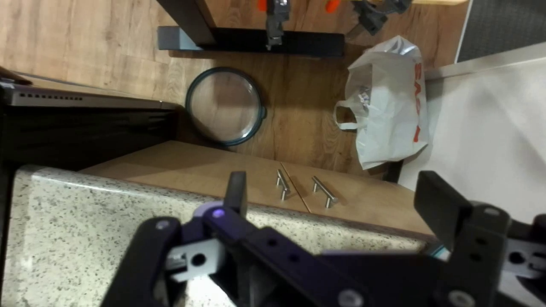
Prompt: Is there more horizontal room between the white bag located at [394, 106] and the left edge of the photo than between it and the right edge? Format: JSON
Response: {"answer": "yes"}

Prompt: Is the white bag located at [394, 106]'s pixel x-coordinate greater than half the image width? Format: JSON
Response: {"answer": "yes"}

